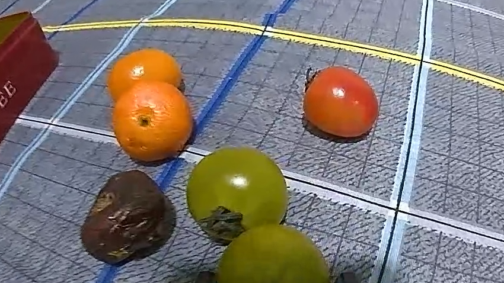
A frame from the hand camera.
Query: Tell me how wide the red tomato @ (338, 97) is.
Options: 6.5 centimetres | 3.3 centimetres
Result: 3.3 centimetres
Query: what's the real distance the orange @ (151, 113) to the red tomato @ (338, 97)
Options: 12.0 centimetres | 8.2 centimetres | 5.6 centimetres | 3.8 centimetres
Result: 8.2 centimetres
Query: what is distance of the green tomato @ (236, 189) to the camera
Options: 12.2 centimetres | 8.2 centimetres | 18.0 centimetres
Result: 12.2 centimetres
